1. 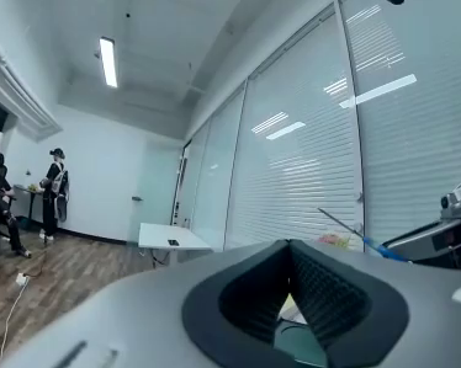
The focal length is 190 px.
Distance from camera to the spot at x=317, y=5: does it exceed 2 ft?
Yep
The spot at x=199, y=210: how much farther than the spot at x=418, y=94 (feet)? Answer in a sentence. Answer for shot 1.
Depth difference is 6.6 ft.
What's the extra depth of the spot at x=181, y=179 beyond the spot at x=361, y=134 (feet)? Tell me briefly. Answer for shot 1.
Roughly 12.9 ft farther from the camera.
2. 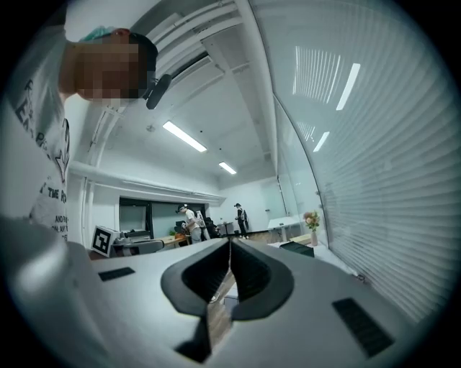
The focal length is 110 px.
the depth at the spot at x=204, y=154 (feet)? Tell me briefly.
Around 13.0 ft.
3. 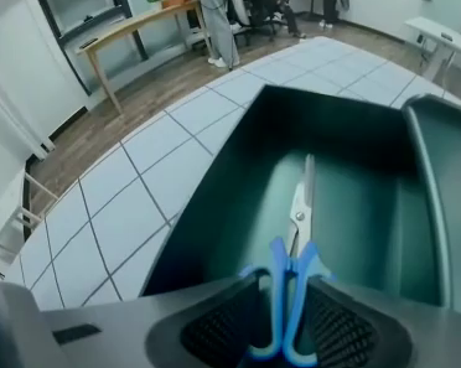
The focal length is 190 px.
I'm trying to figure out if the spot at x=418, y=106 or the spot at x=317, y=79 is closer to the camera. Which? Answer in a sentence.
The spot at x=418, y=106 is nearer.
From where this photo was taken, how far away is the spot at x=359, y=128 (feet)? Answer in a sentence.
I'd say 0.4 ft.
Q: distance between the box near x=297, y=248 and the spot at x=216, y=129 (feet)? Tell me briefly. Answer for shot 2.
Around 10.5 ft, point to point.
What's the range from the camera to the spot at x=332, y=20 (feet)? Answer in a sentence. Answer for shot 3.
That's 8.7 ft.
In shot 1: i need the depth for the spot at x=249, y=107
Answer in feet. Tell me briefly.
5.0 ft.
